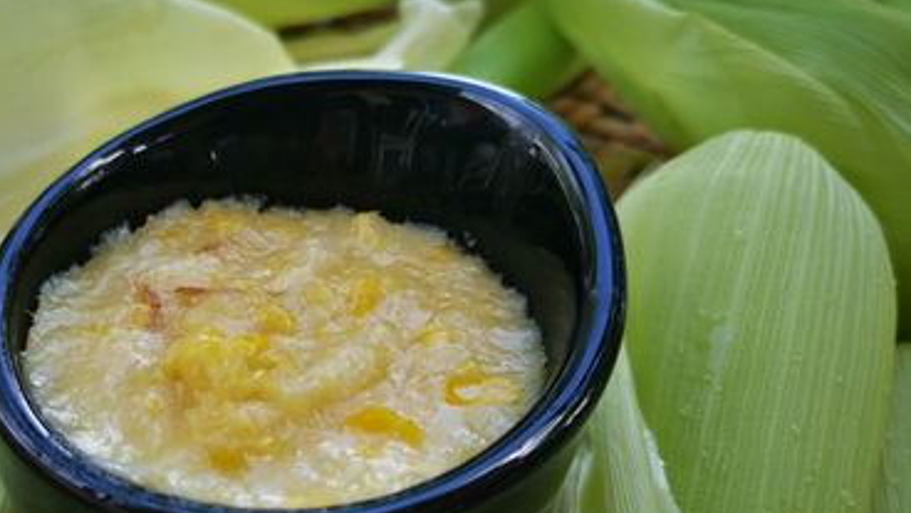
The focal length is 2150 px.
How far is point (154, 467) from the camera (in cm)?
32.0
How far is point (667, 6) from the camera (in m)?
0.448
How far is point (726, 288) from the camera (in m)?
0.380
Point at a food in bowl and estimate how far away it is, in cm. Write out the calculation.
Location: (280, 355)
Opposite edges: (23, 355), (543, 360)
Apparent size = √((543 - 23)² + (360 - 355)²) = 520 px
Real size ≈ 8.2 cm
Depth = focal length × real size / apparent size = 2150 × 8.2 / 520 = 33.9 cm
